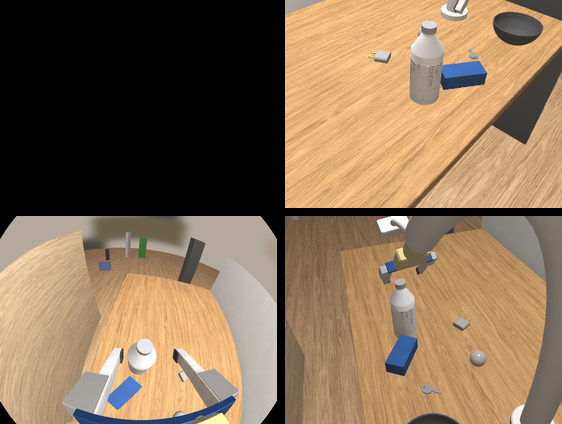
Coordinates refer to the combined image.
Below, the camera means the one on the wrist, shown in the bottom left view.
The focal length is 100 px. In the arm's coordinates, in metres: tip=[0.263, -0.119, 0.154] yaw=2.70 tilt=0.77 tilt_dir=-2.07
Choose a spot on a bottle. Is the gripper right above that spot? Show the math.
Bottle: at (140, 359)
Spot straight below the gripper: (143, 364)
Error right in the image ≈ -0.006 m
Error up in the image ≈ 0.007 m
Image right, in the arm's axes = (cos(yaw), sin(yaw)) = (cos(2.70), sin(2.70)) = (-0.904, 0.427)
Image up, in the arm's axes = (-sin(yaw), cos(yaw)) = (-0.427, -0.904)
Move = error right × image right + error up × image up = -0.006 × (-0.904, 0.427) + 0.007 × (-0.427, -0.904) = (0.002, -0.009) m
Goal = tip + move = (0.263, -0.119) + (0.002, -0.009) = (0.265, -0.128) m
Distance to move = √(0.002² + (-0.009)²) = 0.009 m
Lined up (within 0.02 m)? 0.009 < 0.02, so yes
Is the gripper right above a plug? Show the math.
Plug: at (183, 376)
Spot straight below the gripper: (143, 364)
Error right in the image ≈ 0.155 m
Error up in the image ≈ -0.025 m
Image right, in the arm's axes = (cos(yaw), sin(yaw)) = (cos(2.70), sin(2.70)) = (-0.904, 0.427)
Image up, in the arm's axes = (-sin(yaw), cos(yaw)) = (-0.427, -0.904)
Move = error right × image right + error up × image up = 0.155 × (-0.904, 0.427) + (-0.025) × (-0.427, -0.904) = (-0.129, 0.089) m
Goal = tip + move = (0.263, -0.119) + (-0.129, 0.089) = (0.134, -0.030) m
Distance to move = √((-0.129)² + 0.089²) = 0.157 m
Lined up (within 0.02 m)? 0.157 ≥ 0.02, so no
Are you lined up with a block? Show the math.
Block: at (123, 392)
Spot straight below the gripper: (143, 364)
Error right in the image ≈ -0.042 m
Error up in the image ≈ -0.072 m
Image right, in the arm's axes = (cos(yaw), sin(yaw)) = (cos(2.70), sin(2.70)) = (-0.904, 0.427)
Image up, in the arm's axes = (-sin(yaw), cos(yaw)) = (-0.427, -0.904)
Move = error right × image right + error up × image up = -0.042 × (-0.904, 0.427) + (-0.072) × (-0.427, -0.904) = (0.069, 0.047) m
Goal = tip + move = (0.263, -0.119) + (0.069, 0.047) = (0.332, -0.072) m
Distance to move = √(0.069² + 0.047²) = 0.083 m
Lined up (within 0.02 m)? 0.083 ≥ 0.02, so no
